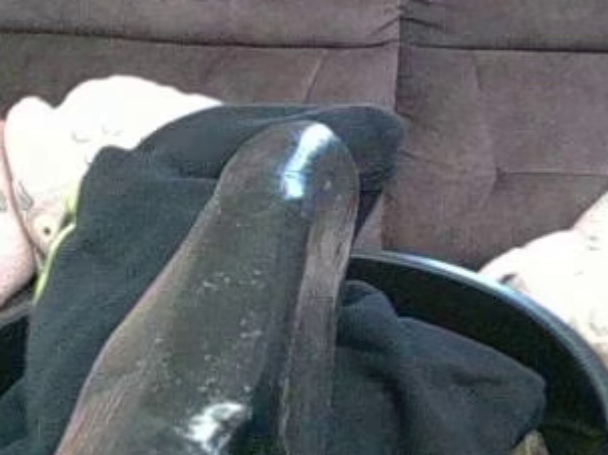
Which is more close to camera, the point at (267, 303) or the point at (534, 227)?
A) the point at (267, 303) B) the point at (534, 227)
A)
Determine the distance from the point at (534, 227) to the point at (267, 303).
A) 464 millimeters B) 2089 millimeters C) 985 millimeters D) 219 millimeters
C)
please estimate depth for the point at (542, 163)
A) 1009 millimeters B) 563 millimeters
A)
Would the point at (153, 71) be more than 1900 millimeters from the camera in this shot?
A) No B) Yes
A)
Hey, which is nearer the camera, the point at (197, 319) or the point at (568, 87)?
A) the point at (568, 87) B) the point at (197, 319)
B)
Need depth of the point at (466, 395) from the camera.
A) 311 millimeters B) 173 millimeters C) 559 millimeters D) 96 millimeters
A)
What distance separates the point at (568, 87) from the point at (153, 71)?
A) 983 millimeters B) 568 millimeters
B)
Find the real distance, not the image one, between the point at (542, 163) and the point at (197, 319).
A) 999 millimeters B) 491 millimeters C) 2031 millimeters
A)
